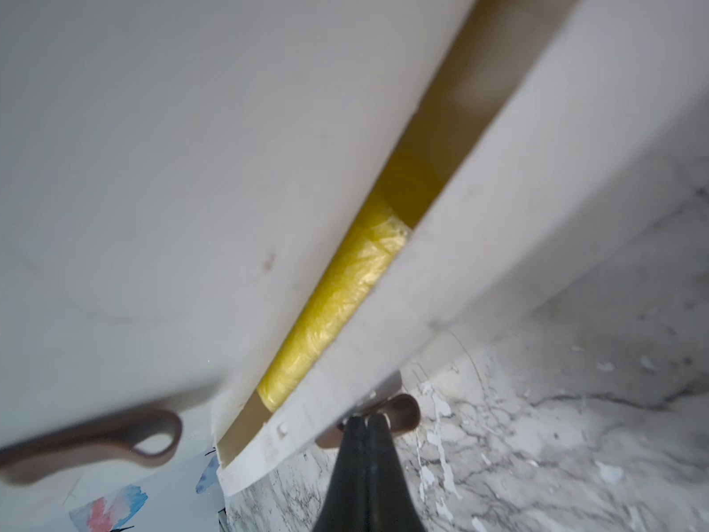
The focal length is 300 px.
What is the distance between the camera and the surface at x=488, y=354? Give it in centimeters. Round it. Answer: 12 centimeters.
Of the surface at x=558, y=393 and the surface at x=691, y=471, which one is farther from the camera? Answer: The surface at x=558, y=393.
depth from camera for the surface at x=489, y=506
Give it in centimeters. Round it. Answer: 13 centimeters.
Is the surface at x=477, y=490 at a shallower depth than the surface at x=543, y=305? Answer: No.
Is the surface at x=149, y=50 out past 4 centimeters from the camera? Answer: No.
